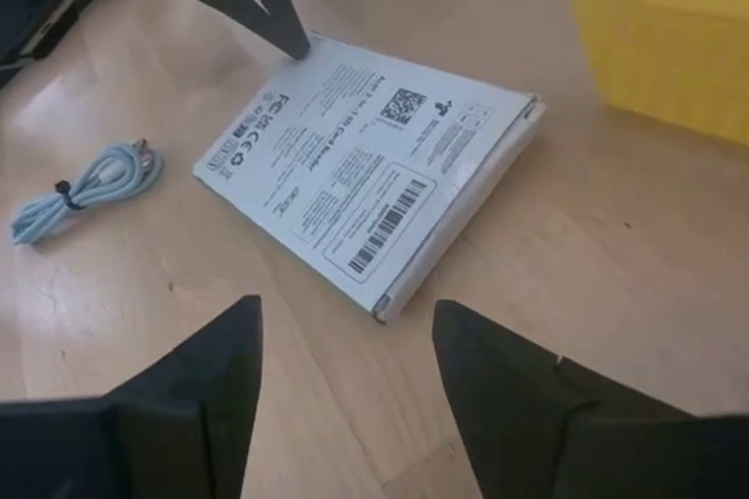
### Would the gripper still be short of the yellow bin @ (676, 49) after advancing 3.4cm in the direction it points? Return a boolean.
False

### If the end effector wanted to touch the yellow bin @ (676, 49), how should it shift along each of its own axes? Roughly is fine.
0.07m right; 0.06m up; 0.02m forward

